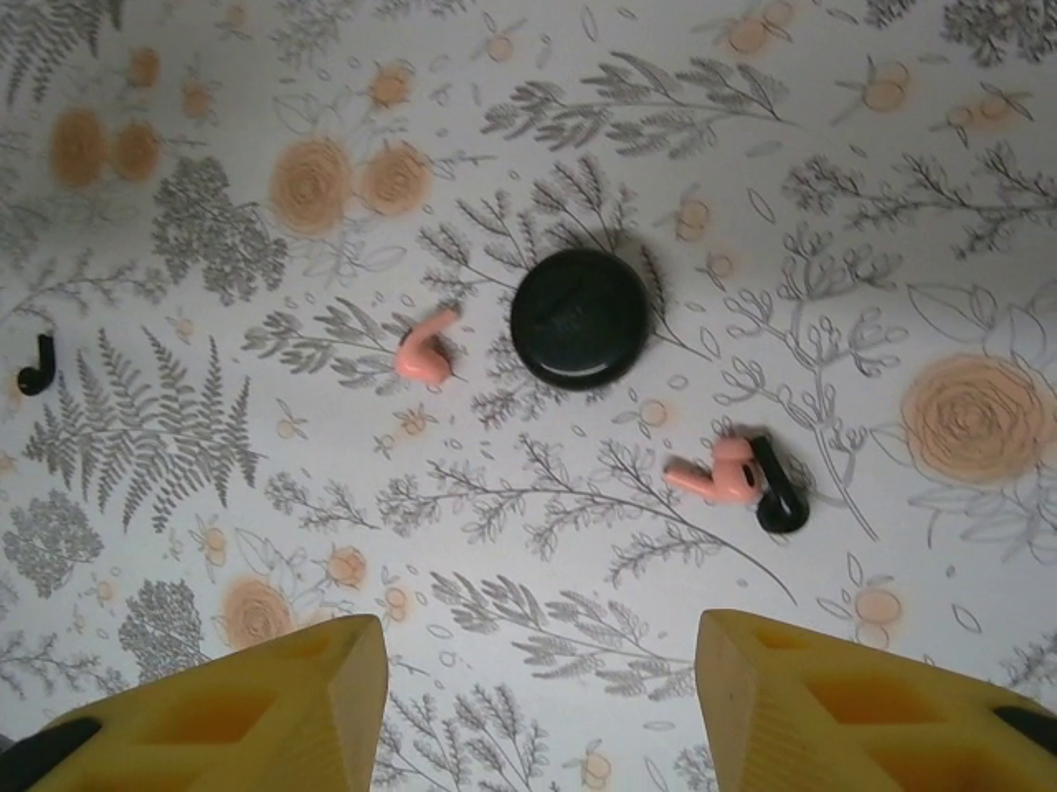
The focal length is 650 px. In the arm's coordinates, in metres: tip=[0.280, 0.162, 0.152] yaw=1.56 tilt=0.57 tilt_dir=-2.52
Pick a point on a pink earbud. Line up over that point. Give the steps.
Pink earbud: pixel (420, 363)
Spot straight below the gripper: (679, 499)
Gap right in the picture ≈ -0.093 m
Gap up in the picture ≈ 0.050 m
Picture right, in the arm's axes = (cos(yaw), sin(yaw)) = (cos(1.56), sin(1.56)) = (0.011, 1.000)
Picture up, in the arm's axes = (-sin(yaw), cos(yaw)) = (-1.000, 0.011)
Move = gap right * picture right + gap up * picture up = -0.093 * (0.011, 1.000) + 0.050 * (-1.000, 0.011) = (-0.051, -0.092) m
New position = tip + move = (0.280, 0.162) + (-0.051, -0.092) = (0.229, 0.070) m
Length of the move = sqrt((-0.051)^2 + (-0.092)^2) = 0.105 m
Already lined up (within 0.02 m)? 0.105 >= 0.02, so no
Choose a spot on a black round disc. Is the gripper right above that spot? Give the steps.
Black round disc: pixel (582, 306)
Spot straight below the gripper: (679, 499)
Gap right in the picture ≈ -0.027 m
Gap up in the picture ≈ 0.067 m
Picture right, in the arm's axes = (cos(yaw), sin(yaw)) = (cos(1.56), sin(1.56)) = (0.011, 1.000)
Picture up, in the arm's axes = (-sin(yaw), cos(yaw)) = (-1.000, 0.011)
Move = gap right * picture right + gap up * picture up = -0.027 * (0.011, 1.000) + 0.067 * (-1.000, 0.011) = (-0.067, -0.026) m
New position = tip + move = (0.280, 0.162) + (-0.067, -0.026) = (0.213, 0.136) m
Length of the move = sqrt((-0.067)^2 + (-0.026)^2) = 0.072 m
Lined up (within 0.02 m)? 0.072 >= 0.02, so no
